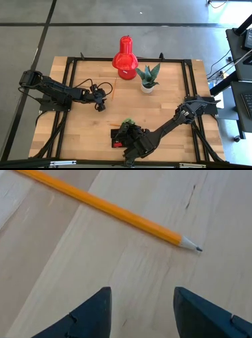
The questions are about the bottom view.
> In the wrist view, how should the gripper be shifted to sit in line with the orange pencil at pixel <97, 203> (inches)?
Left by 1.0 inches; up by 1.6 inches
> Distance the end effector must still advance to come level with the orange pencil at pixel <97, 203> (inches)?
2.7 inches
